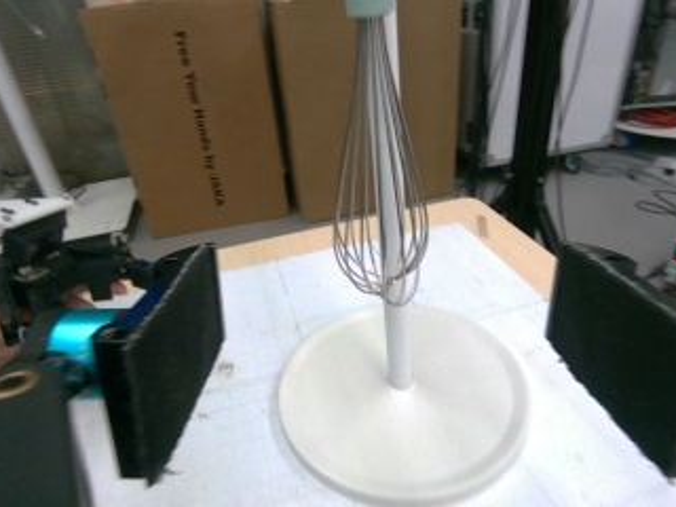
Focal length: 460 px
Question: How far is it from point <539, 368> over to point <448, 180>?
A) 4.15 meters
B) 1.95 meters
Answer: B) 1.95 meters

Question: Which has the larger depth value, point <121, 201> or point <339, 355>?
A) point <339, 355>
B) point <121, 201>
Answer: B) point <121, 201>

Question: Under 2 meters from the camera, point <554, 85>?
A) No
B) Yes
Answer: B) Yes

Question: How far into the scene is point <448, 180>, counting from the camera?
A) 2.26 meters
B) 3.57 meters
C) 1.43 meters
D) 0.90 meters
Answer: A) 2.26 meters

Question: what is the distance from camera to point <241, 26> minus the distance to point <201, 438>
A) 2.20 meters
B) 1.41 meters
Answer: B) 1.41 meters

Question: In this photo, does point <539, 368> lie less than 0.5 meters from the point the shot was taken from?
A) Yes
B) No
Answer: A) Yes

